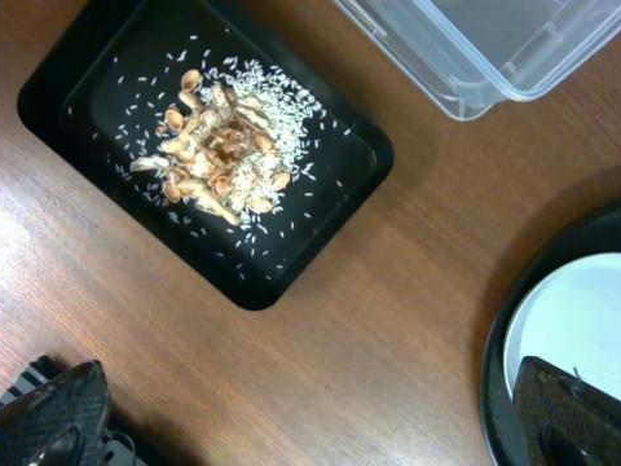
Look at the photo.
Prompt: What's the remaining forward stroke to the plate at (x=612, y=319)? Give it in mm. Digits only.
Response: 241

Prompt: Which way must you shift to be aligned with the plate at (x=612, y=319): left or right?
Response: right

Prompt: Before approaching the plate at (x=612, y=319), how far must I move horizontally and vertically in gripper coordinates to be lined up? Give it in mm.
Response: right 275; down 167

